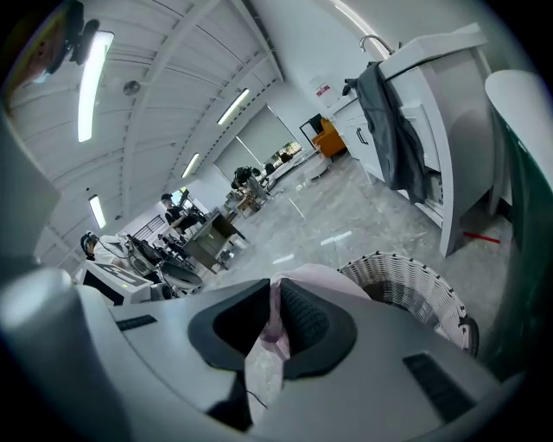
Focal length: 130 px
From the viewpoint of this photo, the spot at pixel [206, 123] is 2.82 m away.
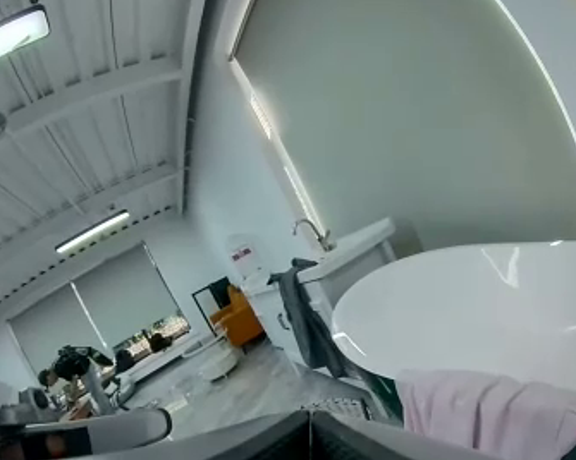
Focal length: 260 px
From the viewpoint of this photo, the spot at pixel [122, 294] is 4.55 m away.
